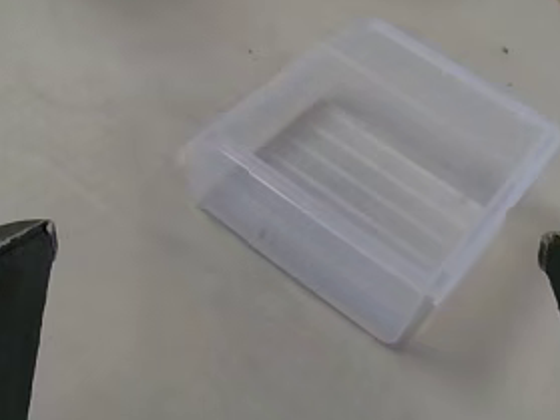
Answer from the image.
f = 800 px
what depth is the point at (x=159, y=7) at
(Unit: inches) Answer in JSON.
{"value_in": 14.0}
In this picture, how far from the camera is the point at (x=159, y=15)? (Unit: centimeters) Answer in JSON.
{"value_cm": 35.1}
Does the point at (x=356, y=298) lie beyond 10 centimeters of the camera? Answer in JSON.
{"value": true}
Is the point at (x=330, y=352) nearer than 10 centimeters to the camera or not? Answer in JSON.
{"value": false}
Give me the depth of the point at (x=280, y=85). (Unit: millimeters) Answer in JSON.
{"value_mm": 314}
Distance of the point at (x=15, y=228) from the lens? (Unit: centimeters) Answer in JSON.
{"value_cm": 9.5}
